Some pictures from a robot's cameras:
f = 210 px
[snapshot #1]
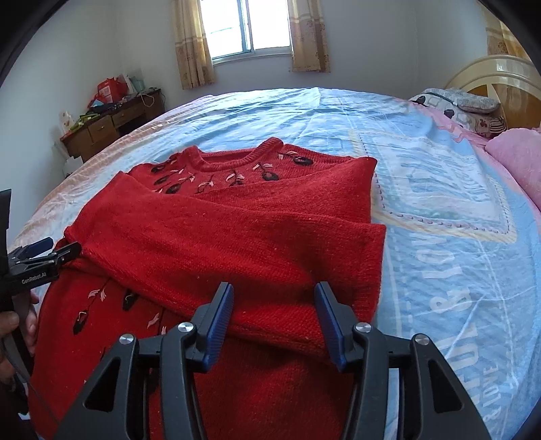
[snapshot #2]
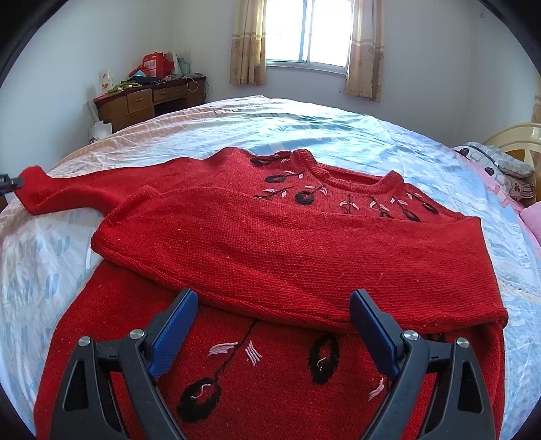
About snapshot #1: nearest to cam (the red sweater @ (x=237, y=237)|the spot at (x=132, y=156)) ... red sweater @ (x=237, y=237)
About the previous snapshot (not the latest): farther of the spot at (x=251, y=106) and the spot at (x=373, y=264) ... spot at (x=251, y=106)
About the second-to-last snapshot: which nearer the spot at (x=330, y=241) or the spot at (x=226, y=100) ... spot at (x=330, y=241)
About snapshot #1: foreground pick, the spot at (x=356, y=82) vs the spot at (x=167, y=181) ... spot at (x=167, y=181)
